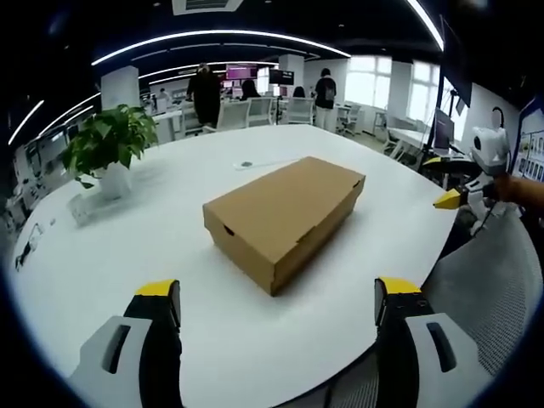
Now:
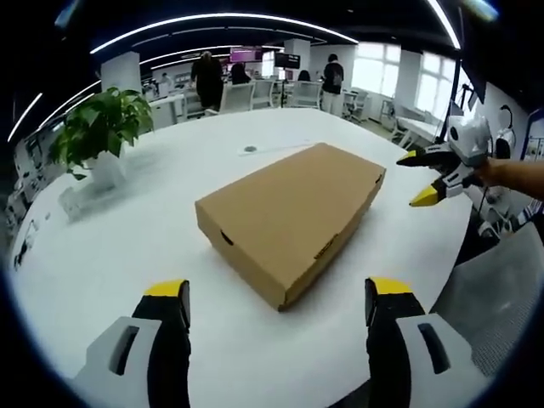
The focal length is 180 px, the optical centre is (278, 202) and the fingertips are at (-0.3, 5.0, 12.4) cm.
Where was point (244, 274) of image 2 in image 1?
[242, 265]
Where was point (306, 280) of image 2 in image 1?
[292, 263]
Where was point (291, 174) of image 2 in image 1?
[280, 183]
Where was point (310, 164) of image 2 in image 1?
[297, 174]
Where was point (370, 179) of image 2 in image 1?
[348, 184]
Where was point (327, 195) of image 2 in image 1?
[310, 198]
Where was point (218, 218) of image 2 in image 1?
[222, 216]
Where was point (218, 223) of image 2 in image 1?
[222, 219]
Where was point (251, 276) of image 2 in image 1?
[247, 264]
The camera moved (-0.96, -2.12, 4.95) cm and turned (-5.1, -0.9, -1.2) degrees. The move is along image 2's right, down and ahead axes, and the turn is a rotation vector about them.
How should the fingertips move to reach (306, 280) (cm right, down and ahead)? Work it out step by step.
Match in image 1: (292, 263)
Lens distortion: too large to triangulate
Depth ≈ 16.5 cm
Right of the camera ≈ 2.8 cm
Down from the camera ≈ 7.8 cm
Offset = (right, down, depth) - fingertips = (2.8, 7.8, 16.5) - (-0.3, 5.0, 12.4) = (3.1, 2.8, 4.1) cm
Between the fingers? no
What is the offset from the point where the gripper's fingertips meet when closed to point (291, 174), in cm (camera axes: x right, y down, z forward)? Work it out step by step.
Match in image 1: (280, 183)
Lens distortion: small
Without the rotation = (280, 183) rotated by (5.1, 0.9, 1.2) degrees = (283, 167)
Parallax in x = 283 - 291 = -8 px, too small to triangulate
Depth ≈ 26.2 cm
Right of the camera = (x - centre x) · depth / focal length = (291 - 278) · 26.2 / 180 = 1.9 cm
Down from the camera = (y - centre y) · depth / focal length = (174 - 202) · 26.2 / 180 = -4.1 cm
Offset = (right, down, depth) - fingertips = (1.9, -4.1, 26.2) - (-0.3, 5.0, 12.4) = (2.2, -9.1, 13.8) cm
Between the fingers? no
